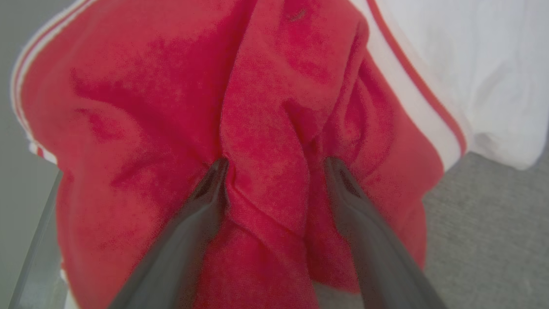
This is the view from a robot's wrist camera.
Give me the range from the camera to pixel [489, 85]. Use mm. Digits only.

101

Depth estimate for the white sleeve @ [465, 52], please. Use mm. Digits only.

103

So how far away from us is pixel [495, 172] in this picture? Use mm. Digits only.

99

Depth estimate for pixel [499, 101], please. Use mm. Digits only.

100

